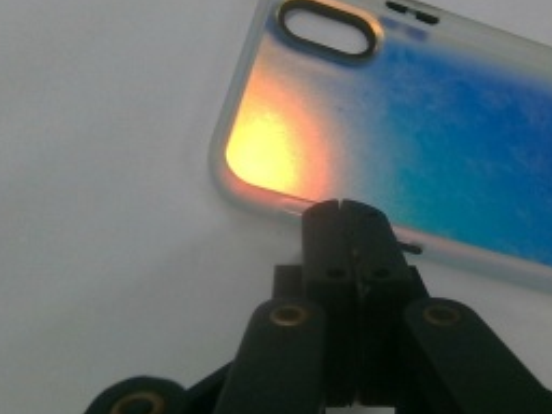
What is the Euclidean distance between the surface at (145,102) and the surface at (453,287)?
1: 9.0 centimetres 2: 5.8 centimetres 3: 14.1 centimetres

1

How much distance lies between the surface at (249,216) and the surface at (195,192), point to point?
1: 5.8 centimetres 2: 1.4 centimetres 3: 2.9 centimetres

2

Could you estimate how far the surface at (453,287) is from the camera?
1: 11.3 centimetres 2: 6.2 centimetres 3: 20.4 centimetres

1

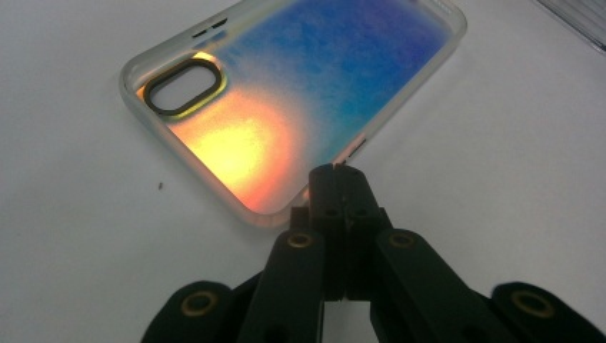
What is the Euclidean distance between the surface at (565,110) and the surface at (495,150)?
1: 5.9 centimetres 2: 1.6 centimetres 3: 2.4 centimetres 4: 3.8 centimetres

1

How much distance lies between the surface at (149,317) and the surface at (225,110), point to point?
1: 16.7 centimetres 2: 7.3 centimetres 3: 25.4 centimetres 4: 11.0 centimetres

2

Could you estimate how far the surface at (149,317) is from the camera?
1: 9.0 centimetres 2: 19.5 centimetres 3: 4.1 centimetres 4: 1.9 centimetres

1

